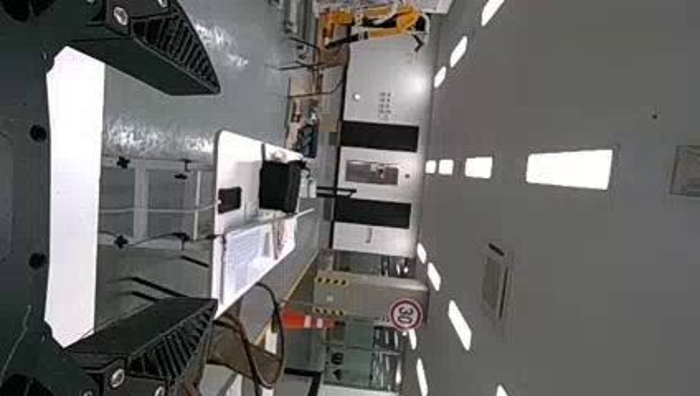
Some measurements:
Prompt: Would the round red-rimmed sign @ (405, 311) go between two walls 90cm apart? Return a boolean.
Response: true

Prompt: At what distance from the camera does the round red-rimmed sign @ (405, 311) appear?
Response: around 208.8in

